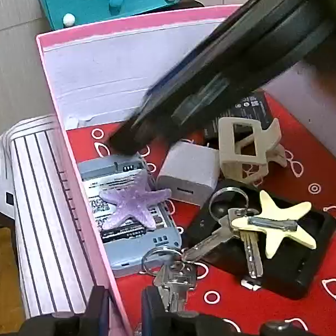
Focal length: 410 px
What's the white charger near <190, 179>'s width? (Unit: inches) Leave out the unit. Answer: 1.7
